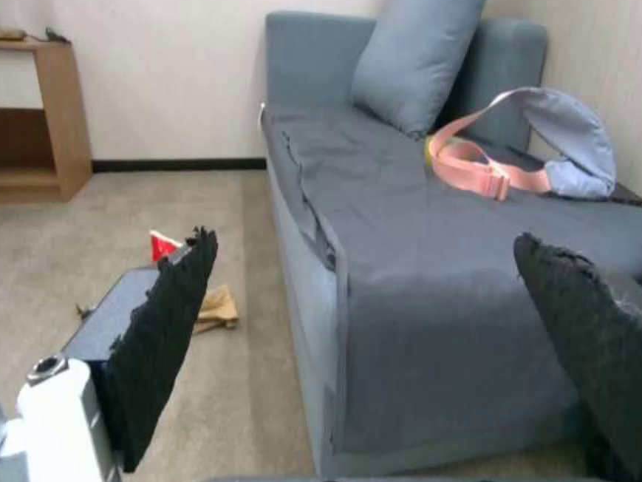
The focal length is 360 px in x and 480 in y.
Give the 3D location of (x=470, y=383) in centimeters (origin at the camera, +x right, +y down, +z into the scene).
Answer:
(21.6, 15.4, 50.8)

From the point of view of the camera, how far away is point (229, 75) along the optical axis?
177.0cm

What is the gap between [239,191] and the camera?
166.5 cm

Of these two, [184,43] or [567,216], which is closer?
[567,216]

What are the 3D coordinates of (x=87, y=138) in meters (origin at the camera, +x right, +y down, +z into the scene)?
(-1.070, -0.353, 1.693)

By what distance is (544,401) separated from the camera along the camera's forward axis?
55.4 centimetres

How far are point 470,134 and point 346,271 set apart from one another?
0.882 metres

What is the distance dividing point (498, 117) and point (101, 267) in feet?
4.106

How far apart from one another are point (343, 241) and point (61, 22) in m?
1.711

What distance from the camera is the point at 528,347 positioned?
511 mm

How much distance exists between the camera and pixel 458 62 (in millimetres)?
1117

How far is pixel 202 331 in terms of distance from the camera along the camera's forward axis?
35.50 inches

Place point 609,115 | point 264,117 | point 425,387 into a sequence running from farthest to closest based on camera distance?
point 264,117, point 609,115, point 425,387

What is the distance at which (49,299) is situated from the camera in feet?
3.191

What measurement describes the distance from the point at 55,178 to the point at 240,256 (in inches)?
33.44

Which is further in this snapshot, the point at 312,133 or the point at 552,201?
the point at 312,133

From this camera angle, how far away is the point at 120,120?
1.727 m

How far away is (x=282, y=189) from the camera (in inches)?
31.72

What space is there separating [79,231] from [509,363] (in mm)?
1356

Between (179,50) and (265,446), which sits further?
(179,50)

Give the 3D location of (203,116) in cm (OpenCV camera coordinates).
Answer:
(-57.4, -46.0, 179.8)

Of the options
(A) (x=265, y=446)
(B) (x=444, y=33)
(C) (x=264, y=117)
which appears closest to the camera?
(A) (x=265, y=446)

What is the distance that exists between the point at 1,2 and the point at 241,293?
145.8 centimetres
